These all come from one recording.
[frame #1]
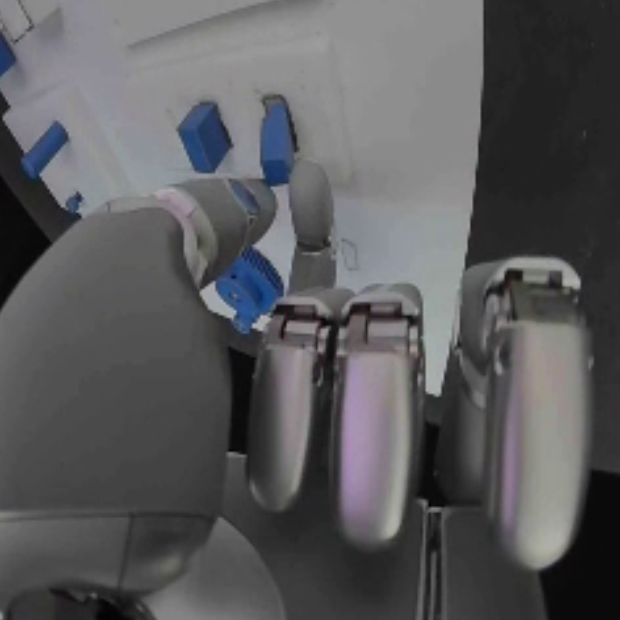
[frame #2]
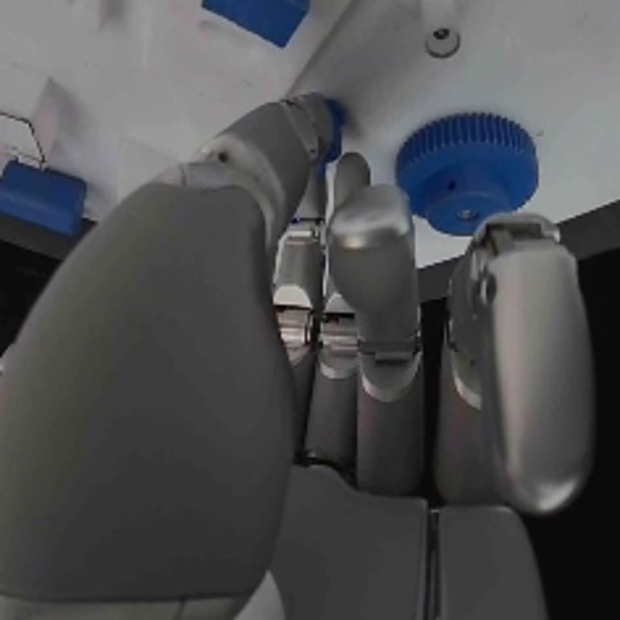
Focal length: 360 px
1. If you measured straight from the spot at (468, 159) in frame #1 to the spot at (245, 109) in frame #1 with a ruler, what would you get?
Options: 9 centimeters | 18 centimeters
9 centimeters
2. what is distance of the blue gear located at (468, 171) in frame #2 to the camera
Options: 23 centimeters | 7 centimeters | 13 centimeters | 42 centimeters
13 centimeters
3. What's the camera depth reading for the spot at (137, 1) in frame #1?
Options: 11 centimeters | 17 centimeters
11 centimeters
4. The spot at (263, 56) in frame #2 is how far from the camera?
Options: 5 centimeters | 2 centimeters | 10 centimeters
10 centimeters
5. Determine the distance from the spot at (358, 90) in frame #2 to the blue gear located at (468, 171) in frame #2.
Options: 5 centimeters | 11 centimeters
5 centimeters
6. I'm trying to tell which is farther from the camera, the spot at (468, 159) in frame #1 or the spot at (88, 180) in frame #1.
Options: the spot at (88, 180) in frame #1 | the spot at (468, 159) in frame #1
the spot at (88, 180) in frame #1
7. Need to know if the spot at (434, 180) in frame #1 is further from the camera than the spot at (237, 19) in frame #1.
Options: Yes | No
Yes
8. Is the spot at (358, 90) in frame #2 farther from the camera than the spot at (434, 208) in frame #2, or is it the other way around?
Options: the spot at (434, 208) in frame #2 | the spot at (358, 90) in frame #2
the spot at (434, 208) in frame #2
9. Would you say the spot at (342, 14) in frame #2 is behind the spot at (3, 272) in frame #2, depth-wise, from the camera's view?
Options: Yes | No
No
